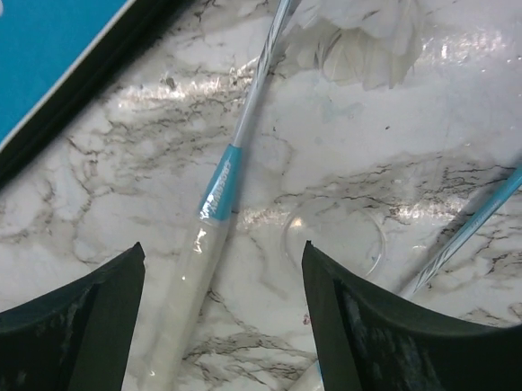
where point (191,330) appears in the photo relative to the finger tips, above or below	Below.
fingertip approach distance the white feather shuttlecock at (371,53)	10.5 centimeters.
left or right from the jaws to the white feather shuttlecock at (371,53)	Right.
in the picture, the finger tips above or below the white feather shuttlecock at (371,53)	Below.
